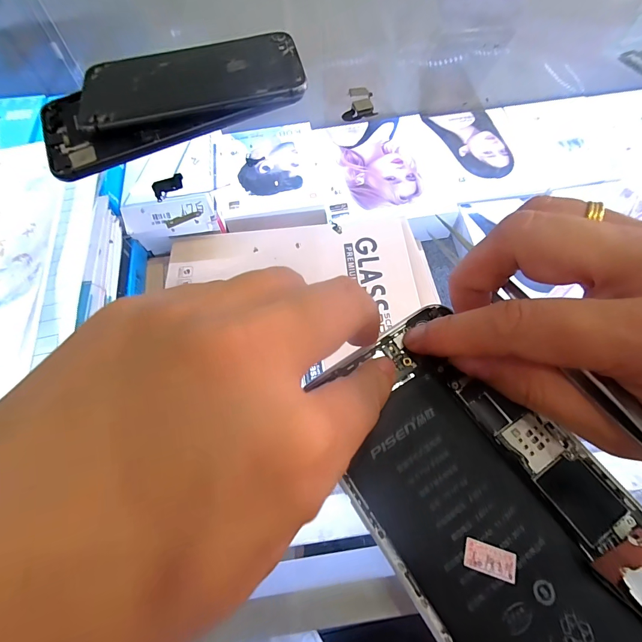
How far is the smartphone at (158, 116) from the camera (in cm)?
21.4
